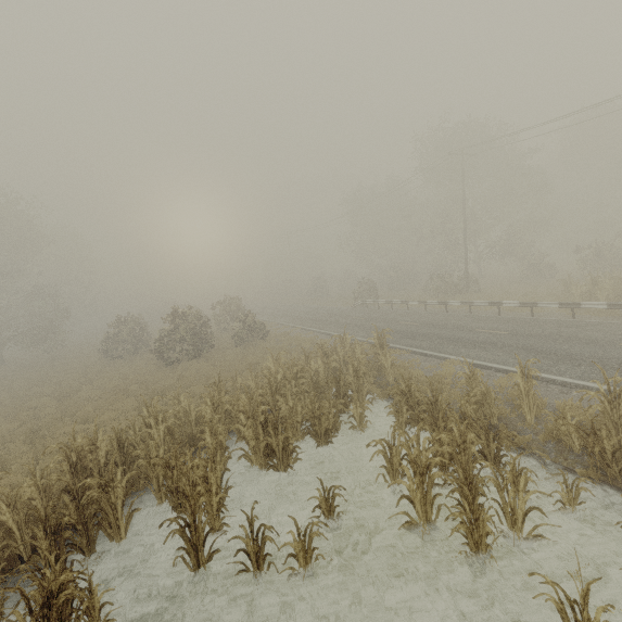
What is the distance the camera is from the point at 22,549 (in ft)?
23.4

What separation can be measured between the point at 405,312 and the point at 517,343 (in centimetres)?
1271

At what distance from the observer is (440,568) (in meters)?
6.10

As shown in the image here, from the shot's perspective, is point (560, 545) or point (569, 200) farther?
point (569, 200)

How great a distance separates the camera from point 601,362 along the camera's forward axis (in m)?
10.9

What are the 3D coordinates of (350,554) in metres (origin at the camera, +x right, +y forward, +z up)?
(0.73, 6.64, -4.56)

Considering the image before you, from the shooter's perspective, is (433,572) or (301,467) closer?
(433,572)

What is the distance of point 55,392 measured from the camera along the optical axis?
19.4m

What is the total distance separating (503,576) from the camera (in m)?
5.76

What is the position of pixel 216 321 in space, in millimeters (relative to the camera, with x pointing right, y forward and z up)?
(-8839, 32465, -996)

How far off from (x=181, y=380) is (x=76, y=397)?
21.0 ft

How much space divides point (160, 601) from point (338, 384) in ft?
22.4

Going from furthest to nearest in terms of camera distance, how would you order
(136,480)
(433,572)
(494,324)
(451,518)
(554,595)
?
(494,324) > (136,480) > (451,518) > (433,572) > (554,595)

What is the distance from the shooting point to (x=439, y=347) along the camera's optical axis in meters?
15.7

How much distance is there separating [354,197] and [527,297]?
31808 millimetres

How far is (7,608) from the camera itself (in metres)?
5.62

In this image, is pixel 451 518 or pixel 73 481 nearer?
pixel 451 518

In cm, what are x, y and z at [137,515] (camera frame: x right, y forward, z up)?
(-406, 820, -476)

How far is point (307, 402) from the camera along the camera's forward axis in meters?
11.1

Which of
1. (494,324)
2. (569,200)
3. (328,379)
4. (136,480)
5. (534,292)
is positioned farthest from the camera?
(569,200)

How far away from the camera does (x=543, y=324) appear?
16.5 metres

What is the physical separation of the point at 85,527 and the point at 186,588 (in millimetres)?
2432

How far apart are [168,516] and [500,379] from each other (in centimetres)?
970
